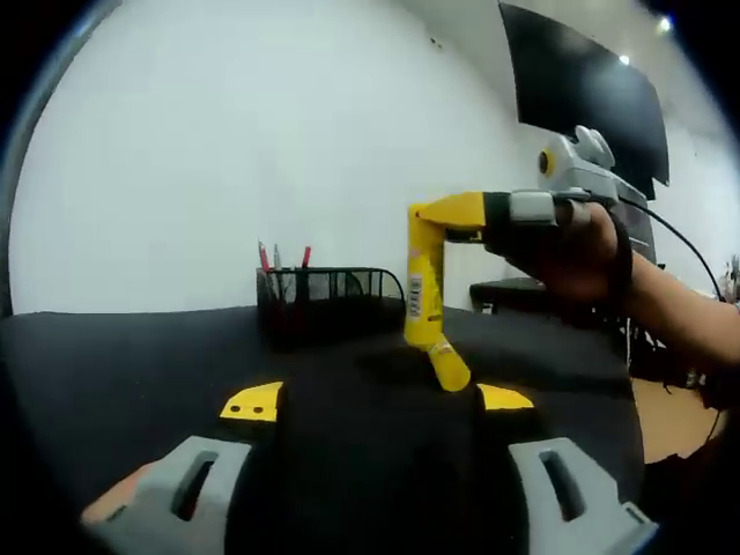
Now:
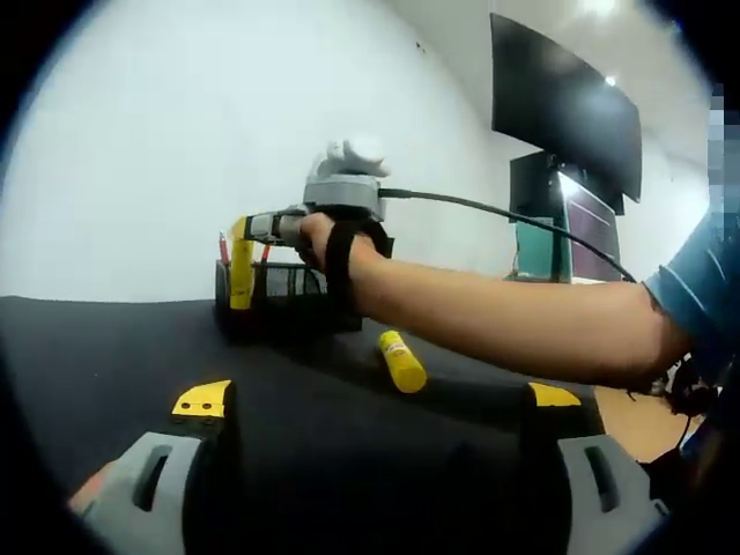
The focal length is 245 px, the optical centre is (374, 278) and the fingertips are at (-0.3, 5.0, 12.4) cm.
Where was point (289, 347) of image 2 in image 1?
[332, 349]
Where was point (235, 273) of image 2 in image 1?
[277, 279]
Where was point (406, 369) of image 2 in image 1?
[450, 368]
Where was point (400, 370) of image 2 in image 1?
[445, 369]
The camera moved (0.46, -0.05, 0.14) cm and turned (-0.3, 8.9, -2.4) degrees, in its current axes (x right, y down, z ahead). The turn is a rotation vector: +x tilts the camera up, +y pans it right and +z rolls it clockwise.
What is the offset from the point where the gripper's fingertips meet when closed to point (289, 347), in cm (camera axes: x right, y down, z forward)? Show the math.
Same point in image 1: (332, 349)
Lens distortion: small
Without the rotation = (332, 349) rotated by (0.3, -8.9, 2.4) degrees = (288, 348)
Disparity in x = 288 - 289 = -1 px, too small to triangulate
Estimated depth ~ 28.9 cm
Right of the camera ~ -10.8 cm
Down from the camera ~ 8.8 cm
From the fingertips = (right, down, depth) - fingertips = (-10.8, 8.8, 28.9) - (-0.3, 5.0, 12.4) = (-10.5, 3.8, 16.5) cm
Is that point where the fingertips would close? no
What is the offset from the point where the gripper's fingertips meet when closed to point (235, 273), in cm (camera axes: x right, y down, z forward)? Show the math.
Same point in image 1: (277, 279)
Lens distortion: too large to triangulate
Estimated depth ~ 26.9 cm
Right of the camera ~ -17.3 cm
Down from the camera ~ -0.6 cm
From the fingertips = (right, down, depth) - fingertips = (-17.3, -0.6, 26.9) - (-0.3, 5.0, 12.4) = (-17.0, -5.6, 14.5) cm
Is that point where the fingertips would close? no
